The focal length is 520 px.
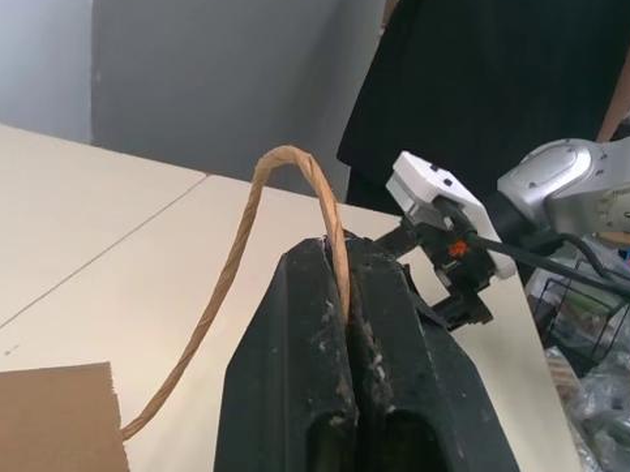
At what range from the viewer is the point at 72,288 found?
0.398 meters

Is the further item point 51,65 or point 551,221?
point 51,65

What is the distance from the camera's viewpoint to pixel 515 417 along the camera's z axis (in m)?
0.359

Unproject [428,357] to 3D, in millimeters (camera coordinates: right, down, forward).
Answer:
(14, 15, 64)

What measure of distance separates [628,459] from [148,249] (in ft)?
3.220

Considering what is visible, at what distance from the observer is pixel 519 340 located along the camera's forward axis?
0.434 meters

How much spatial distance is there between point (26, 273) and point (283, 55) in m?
0.618

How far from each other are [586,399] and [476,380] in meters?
1.211

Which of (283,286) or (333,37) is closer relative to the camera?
(283,286)

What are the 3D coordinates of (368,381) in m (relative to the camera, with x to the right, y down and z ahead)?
(0.006, 0.017, 0.062)

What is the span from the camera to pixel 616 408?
3.534 ft

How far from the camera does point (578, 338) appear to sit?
128.6 cm

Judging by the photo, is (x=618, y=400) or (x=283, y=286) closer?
(x=283, y=286)

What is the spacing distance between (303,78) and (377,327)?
2.889ft

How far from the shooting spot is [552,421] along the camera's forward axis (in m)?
0.362

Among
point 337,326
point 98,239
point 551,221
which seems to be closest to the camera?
point 337,326

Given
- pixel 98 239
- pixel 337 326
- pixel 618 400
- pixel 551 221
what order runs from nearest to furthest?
pixel 337 326, pixel 551 221, pixel 98 239, pixel 618 400

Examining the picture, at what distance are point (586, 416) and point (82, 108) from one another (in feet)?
3.794

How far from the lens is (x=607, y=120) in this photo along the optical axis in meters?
0.798

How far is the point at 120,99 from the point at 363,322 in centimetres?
96.4

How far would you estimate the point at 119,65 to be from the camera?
897 millimetres

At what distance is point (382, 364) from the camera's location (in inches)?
2.43

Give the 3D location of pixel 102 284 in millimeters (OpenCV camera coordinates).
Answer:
(-172, 40, 411)
